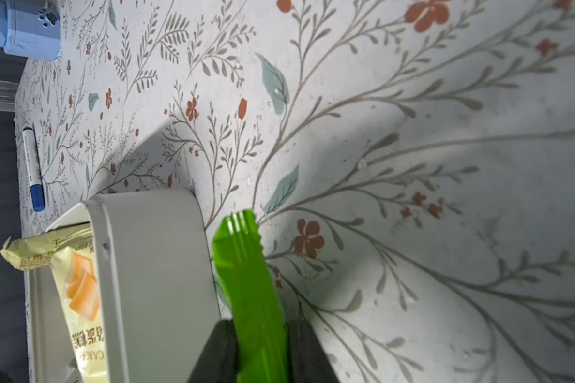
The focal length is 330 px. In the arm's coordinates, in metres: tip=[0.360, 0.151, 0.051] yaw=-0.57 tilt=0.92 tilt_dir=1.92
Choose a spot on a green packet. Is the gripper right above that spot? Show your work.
Green packet: at (249, 278)
Where the gripper would land: (348, 296)
Gap right in the picture ≈ -0.001 m
Gap up in the picture ≈ 0.017 m
Picture right, in the arm's axes = (cos(yaw), sin(yaw)) = (cos(-0.57), sin(-0.57)) = (0.842, -0.540)
Picture up, in the arm's axes = (-sin(yaw), cos(yaw)) = (0.540, 0.842)
Move = gap right · picture right + gap up · picture up = -0.001 · (0.842, -0.540) + 0.017 · (0.540, 0.842) = (0.008, 0.015) m
Target = tip + move = (0.360, 0.151) + (0.008, 0.015) = (0.368, 0.166) m
Length of the move = √(0.008² + 0.015²) = 0.017 m
Lined up (within 0.02 m)? 0.017 < 0.02, so yes
